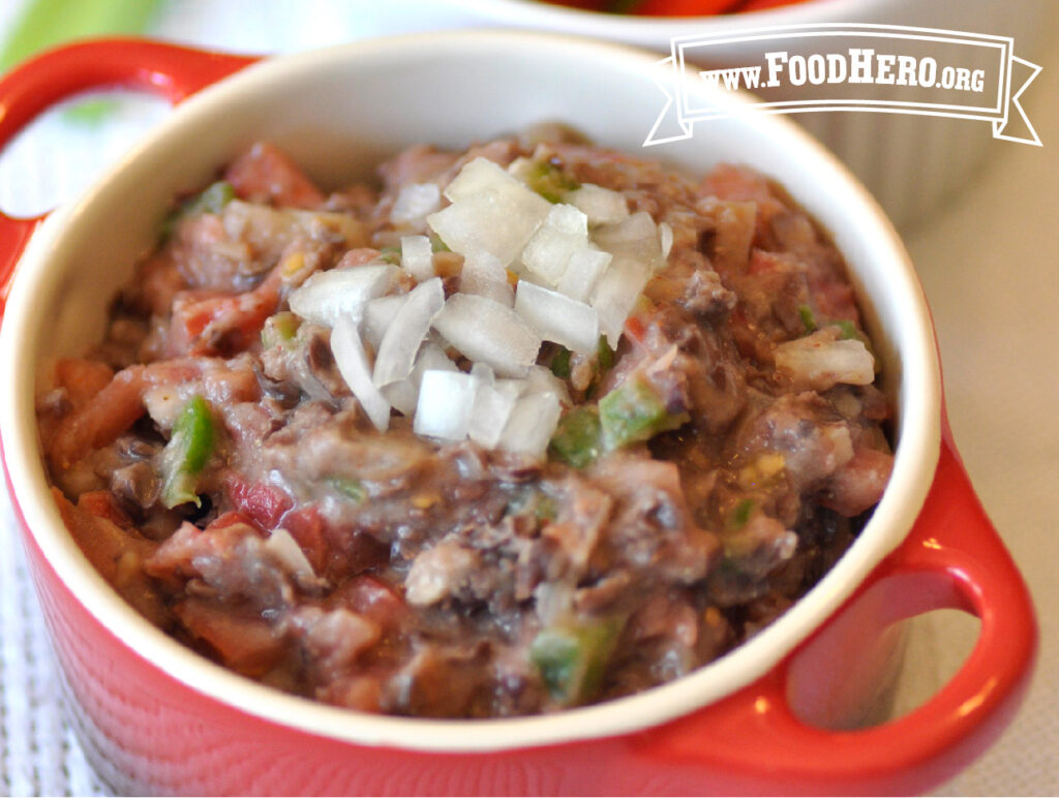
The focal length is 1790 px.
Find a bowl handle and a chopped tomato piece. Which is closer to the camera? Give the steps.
Bowl handle: pixel (912, 738), depth ≈ 16.7 cm
Chopped tomato piece: pixel (271, 179), depth ≈ 23.1 cm
Depths: 16.7 < 23.1
Closer: bowl handle
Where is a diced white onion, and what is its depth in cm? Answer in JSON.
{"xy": [488, 212], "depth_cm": 20.6}
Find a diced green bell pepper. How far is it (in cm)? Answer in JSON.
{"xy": [187, 453], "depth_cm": 19.5}
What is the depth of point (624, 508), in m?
0.180
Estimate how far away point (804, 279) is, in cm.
20.8
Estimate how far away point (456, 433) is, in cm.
18.7
